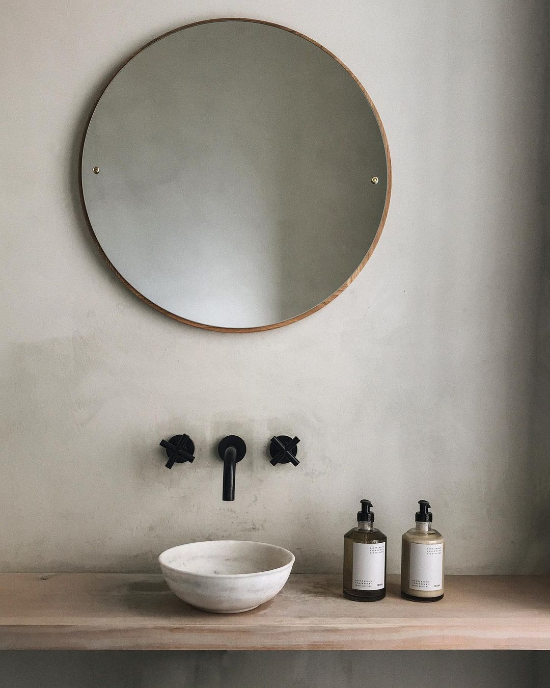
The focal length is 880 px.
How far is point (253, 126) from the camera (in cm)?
167.8
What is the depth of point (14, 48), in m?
1.682
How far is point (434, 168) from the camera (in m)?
1.709
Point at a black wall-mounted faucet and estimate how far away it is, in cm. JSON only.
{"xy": [230, 461], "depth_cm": 159.7}
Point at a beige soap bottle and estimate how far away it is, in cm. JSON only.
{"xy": [422, 559], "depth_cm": 152.1}
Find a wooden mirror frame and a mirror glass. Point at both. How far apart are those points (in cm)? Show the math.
Wooden mirror frame: pixel (331, 295), depth ≈ 167.3 cm
Mirror glass: pixel (235, 176), depth ≈ 167.4 cm
Gap in the image plane ≈ 29.0 cm
Depth gap = 167.4 - 167.3 = 0.1 cm
Straight-line distance = sqrt(gap in the image plane^2 + depth gap^2) = sqrt(29.0^2 + 0.1^2) = 29.0 cm
